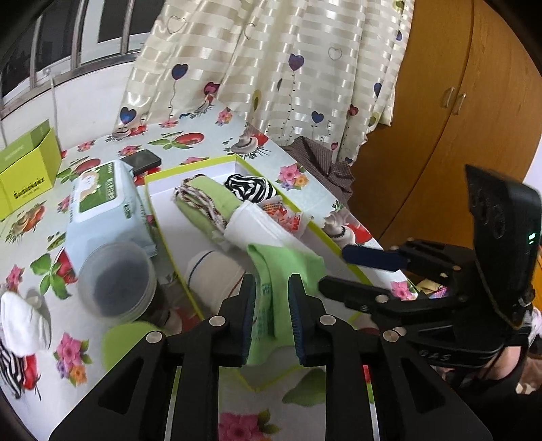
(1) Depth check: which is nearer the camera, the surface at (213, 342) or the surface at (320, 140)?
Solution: surface at (213, 342)
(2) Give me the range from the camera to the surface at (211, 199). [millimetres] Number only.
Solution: 222
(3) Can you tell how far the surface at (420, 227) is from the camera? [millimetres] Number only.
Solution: 761
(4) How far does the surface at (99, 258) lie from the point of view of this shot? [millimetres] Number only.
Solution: 125
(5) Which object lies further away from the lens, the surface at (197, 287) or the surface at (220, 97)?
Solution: surface at (220, 97)
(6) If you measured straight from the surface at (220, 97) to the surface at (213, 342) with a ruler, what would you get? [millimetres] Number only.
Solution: 596
